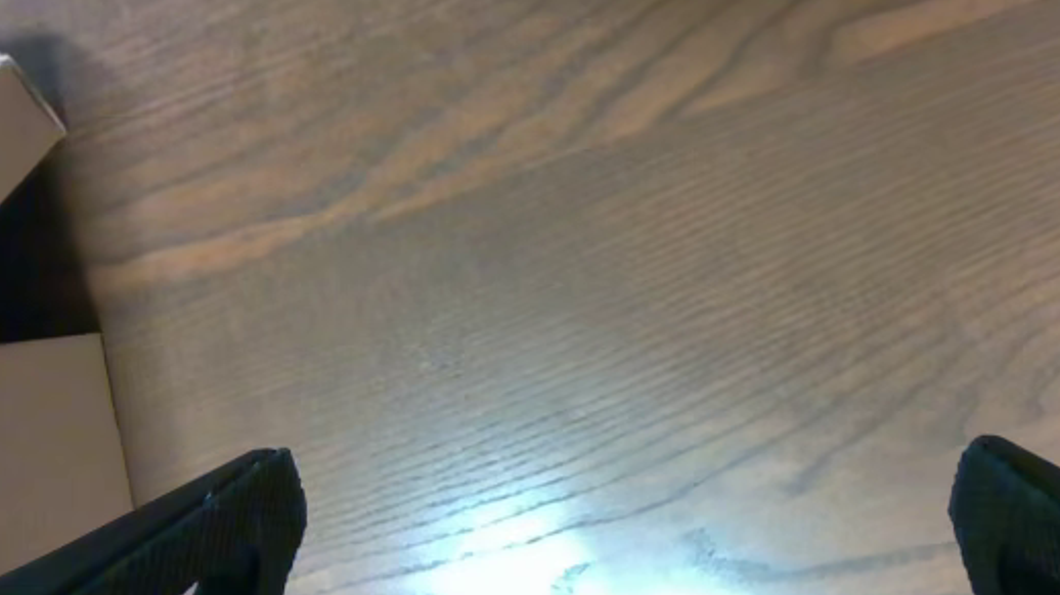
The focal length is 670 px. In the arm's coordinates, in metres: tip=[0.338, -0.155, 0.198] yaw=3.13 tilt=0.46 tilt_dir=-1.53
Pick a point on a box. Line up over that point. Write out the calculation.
Box: pixel (48, 450)
Spot straight below the gripper: (637, 347)
Error right in the image: about -0.247 m
Error up in the image: about -0.042 m
Image right, in the arm's axes = (cos(yaw), sin(yaw)) = (cos(3.13), sin(3.13)) = (-1.000, 0.012)
Image up, in the arm's axes = (-sin(yaw), cos(yaw)) = (-0.012, -1.000)
Move = error right * image right + error up * image up = -0.247 * (-1.000, 0.012) + (-0.042) * (-0.012, -1.000) = (0.248, 0.039) m
New position = tip + move = (0.338, -0.155) + (0.248, 0.039) = (0.586, -0.116) m
Distance to move = sqrt(0.248^2 + 0.039^2) = 0.251 m
Lined up already (within 0.02 m)? 0.251 >= 0.02, so no
